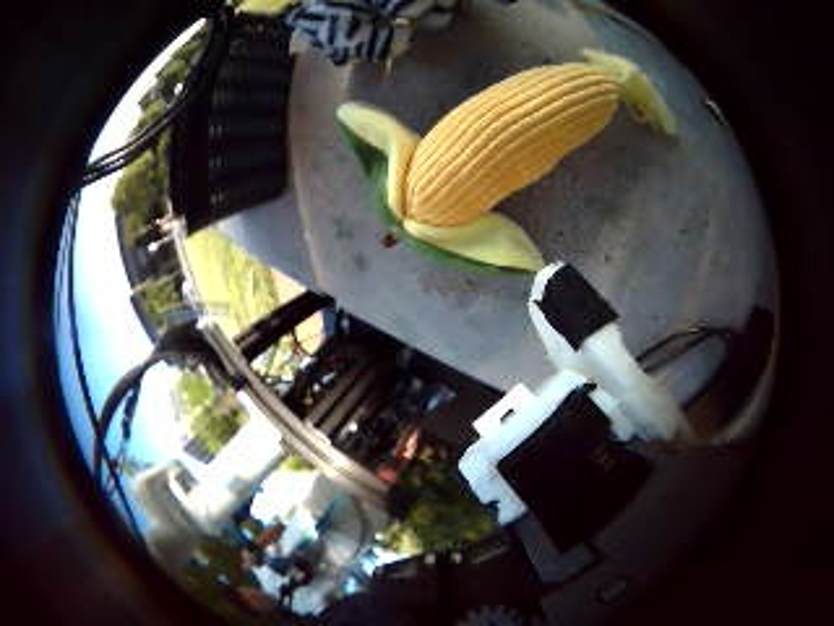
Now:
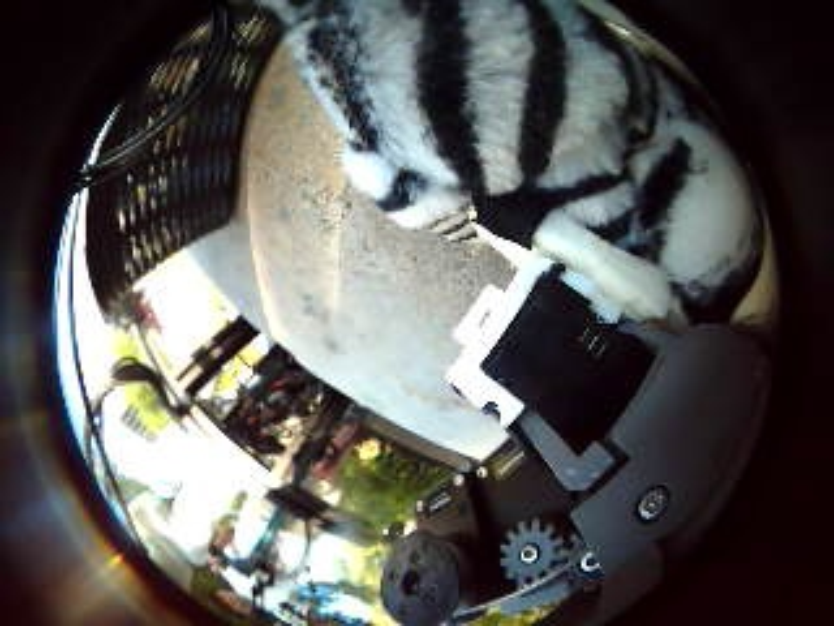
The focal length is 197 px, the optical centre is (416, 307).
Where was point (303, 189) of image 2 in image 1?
[327, 146]
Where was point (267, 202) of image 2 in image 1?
[307, 166]
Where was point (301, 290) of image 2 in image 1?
[334, 219]
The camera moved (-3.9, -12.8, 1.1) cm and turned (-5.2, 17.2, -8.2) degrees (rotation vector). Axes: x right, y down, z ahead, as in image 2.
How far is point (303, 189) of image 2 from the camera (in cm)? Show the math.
Same point in image 1: (327, 146)
Lens distortion: too large to triangulate
Depth by eye ≈ 10.6 cm
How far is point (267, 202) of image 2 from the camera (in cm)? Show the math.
Same point in image 1: (307, 166)
Lens distortion: too large to triangulate
Depth by eye ≈ 11.8 cm
